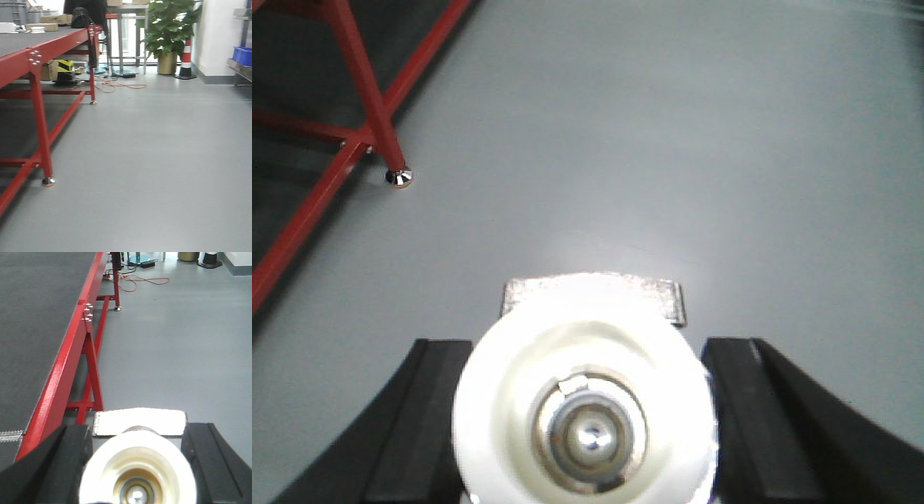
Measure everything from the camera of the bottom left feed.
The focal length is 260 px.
1. Need depth of the silvery metal core at (x=137, y=495) from the camera. In cm, please.
11 cm.
2. depth of the point at (x=163, y=284) relative to the point at (x=245, y=379), how much more
In cm, please.
103 cm.
3. Next: the point at (x=187, y=472) or the point at (x=245, y=359), which is closer to the camera?
The point at (x=187, y=472).
4. Checking: how far is the point at (x=213, y=329) from my camera right now? In cm, please.
205 cm.
